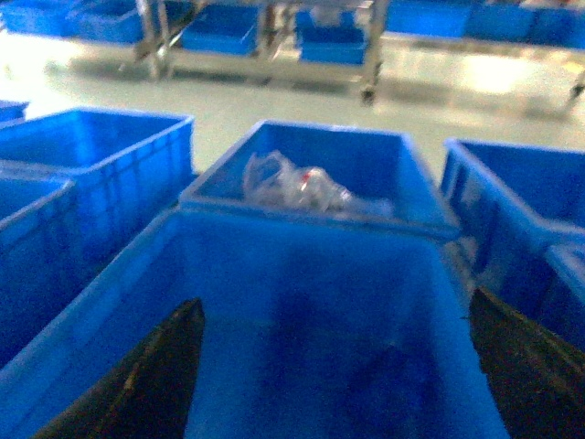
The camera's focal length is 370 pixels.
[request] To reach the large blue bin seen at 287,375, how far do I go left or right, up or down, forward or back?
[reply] 0.023 m to the left, then 0.295 m down, then 0.208 m forward
